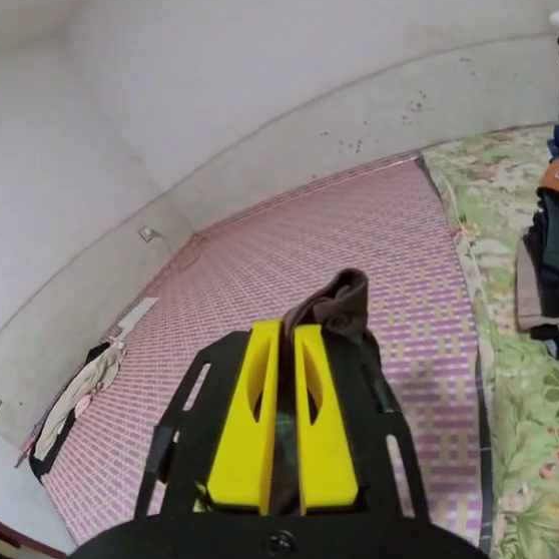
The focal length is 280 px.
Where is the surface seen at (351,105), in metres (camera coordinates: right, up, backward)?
(0.356, 0.909, -1.303)

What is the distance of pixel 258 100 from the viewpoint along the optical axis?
144.9cm

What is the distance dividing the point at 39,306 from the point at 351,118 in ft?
6.404

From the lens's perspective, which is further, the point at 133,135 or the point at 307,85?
the point at 133,135

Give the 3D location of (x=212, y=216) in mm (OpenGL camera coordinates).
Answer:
(-507, 486, -2120)

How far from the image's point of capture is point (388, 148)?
1372mm

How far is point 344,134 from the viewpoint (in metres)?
1.415

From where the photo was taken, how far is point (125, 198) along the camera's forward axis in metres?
1.839

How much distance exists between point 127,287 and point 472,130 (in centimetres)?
220.4

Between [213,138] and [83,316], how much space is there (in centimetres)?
134.8

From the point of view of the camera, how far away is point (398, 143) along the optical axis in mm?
1335

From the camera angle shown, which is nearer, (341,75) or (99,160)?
(341,75)

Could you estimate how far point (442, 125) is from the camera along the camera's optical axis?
118.2 cm

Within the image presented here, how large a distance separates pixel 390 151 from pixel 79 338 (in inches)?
79.60

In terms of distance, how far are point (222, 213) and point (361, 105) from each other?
121.1cm

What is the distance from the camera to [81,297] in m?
1.465

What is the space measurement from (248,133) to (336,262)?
3.847ft

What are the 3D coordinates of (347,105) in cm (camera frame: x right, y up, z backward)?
(33.6, 91.0, -130.9)

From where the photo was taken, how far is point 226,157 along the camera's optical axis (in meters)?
1.753

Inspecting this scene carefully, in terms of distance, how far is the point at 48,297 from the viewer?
129.5 cm

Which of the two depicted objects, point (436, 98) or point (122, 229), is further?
point (122, 229)
